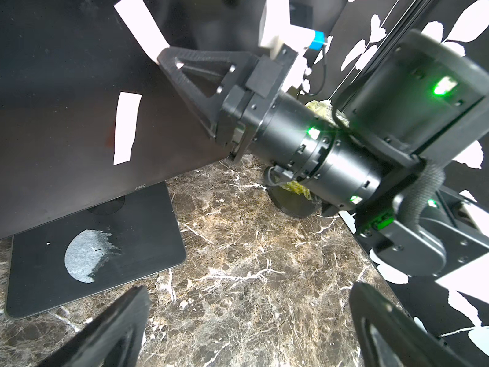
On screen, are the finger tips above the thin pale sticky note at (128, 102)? no
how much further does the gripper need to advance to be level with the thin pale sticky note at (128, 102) 14.5 cm
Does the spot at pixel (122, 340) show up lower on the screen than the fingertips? yes
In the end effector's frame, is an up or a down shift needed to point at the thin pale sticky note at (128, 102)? up
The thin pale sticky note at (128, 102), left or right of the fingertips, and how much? left by 11.2 cm
